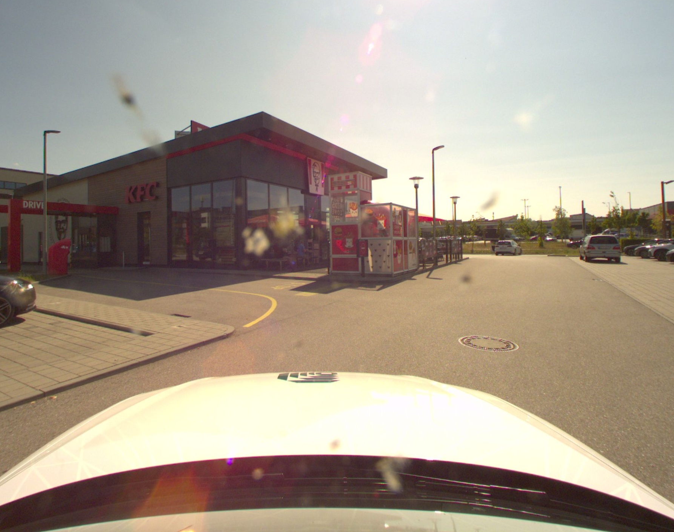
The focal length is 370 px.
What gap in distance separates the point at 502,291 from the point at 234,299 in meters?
7.22

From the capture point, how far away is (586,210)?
47.3 metres

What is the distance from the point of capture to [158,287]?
36.5 ft

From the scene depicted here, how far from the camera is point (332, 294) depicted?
31.6ft

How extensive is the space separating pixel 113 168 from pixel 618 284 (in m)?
23.7

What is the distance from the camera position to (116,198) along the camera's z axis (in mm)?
18751

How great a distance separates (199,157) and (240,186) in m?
2.95

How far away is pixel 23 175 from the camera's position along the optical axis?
37.0 m

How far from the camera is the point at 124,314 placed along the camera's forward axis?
6782 mm

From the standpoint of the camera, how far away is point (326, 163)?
21.9 metres

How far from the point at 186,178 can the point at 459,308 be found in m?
14.3

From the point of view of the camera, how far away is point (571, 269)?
18.2 metres

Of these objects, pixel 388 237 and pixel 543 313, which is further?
pixel 388 237

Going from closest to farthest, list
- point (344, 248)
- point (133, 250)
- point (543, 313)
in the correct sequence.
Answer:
point (543, 313) < point (344, 248) < point (133, 250)

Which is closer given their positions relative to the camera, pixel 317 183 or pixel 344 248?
pixel 344 248

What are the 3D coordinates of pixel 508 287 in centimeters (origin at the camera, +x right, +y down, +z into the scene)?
(506, 58, 1155)

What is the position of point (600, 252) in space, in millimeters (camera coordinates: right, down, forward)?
(16219, -929, 24415)

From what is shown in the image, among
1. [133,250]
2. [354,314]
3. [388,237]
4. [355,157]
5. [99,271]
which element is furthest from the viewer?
[355,157]

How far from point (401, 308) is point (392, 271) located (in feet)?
16.2

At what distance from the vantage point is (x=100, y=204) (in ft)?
67.8

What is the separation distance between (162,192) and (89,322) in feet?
43.2

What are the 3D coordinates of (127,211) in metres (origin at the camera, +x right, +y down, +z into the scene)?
(-11.84, -3.02, 19.34)

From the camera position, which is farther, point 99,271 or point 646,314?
point 99,271
